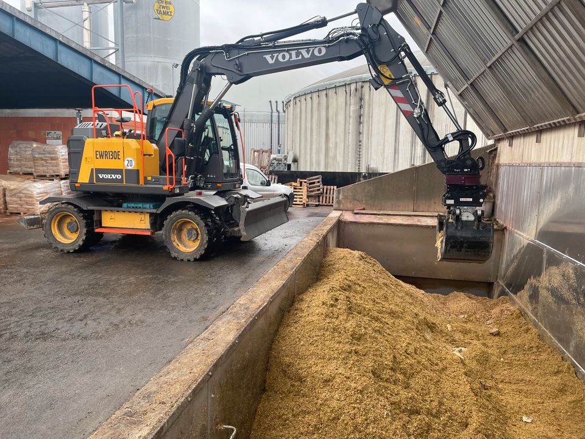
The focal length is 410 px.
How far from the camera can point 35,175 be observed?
460 inches

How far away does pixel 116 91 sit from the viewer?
1336cm

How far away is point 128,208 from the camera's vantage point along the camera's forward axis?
24.3 feet

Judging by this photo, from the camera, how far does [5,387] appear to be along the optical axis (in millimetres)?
3027

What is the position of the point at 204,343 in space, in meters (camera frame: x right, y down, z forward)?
(-0.64, 0.91, 3.01)

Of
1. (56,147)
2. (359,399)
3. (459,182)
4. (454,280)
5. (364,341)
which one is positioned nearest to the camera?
(359,399)

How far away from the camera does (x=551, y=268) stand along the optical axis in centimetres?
537

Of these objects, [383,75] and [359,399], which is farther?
[383,75]

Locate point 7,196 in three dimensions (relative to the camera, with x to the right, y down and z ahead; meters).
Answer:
(-7.74, -0.64, 11.21)

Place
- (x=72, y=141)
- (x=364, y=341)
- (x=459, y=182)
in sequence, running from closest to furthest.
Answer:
(x=364, y=341) < (x=459, y=182) < (x=72, y=141)

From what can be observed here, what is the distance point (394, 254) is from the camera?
9.37 m

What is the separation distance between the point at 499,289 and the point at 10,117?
1583cm

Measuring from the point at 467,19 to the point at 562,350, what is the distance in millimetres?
4612

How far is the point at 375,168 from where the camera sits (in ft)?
59.4

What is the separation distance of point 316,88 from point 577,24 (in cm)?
1721

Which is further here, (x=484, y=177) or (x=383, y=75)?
(x=484, y=177)

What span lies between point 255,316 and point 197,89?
5258 mm

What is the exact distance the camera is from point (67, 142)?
7.52m

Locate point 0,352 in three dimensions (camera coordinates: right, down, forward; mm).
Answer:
(-2531, 1153, 3574)

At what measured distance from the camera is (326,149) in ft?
65.6

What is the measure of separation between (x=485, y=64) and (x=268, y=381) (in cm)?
584

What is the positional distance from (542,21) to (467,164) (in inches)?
85.8

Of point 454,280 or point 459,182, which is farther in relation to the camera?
point 454,280
